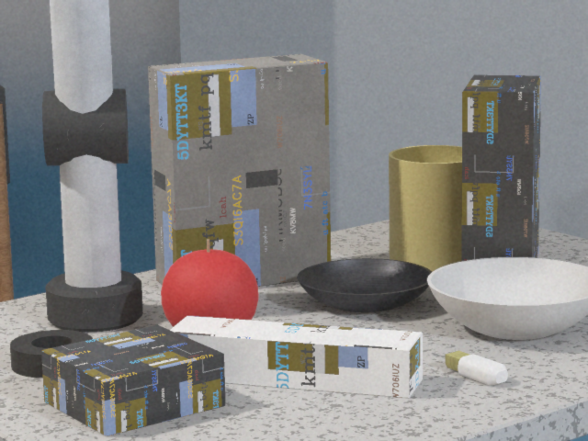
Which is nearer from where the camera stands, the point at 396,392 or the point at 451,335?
the point at 396,392

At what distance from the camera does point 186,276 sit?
1.39m

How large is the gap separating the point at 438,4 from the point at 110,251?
10.877 feet

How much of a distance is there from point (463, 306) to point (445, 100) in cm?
337.8

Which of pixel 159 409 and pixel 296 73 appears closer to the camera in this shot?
pixel 159 409

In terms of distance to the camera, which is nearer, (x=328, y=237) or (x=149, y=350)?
(x=149, y=350)

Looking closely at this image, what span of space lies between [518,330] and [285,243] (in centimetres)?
28.0

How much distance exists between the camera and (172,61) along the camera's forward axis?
11.907 feet

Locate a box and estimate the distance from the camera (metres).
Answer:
[242,163], 1.549 metres

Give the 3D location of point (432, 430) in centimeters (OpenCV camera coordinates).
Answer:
(9.7, 14.7, 121.3)

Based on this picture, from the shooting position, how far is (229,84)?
152.8cm

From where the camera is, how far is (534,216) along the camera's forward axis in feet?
5.01

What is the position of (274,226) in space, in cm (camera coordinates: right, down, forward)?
(-1.8, 0.5, 157.5)

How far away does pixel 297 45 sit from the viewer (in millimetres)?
4824

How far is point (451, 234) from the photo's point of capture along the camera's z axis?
160.2 centimetres

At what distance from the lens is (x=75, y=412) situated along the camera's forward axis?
1245 mm

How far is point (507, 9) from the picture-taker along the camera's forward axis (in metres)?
4.62

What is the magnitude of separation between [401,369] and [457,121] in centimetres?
349.8

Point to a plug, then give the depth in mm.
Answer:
(477, 367), 1306 mm
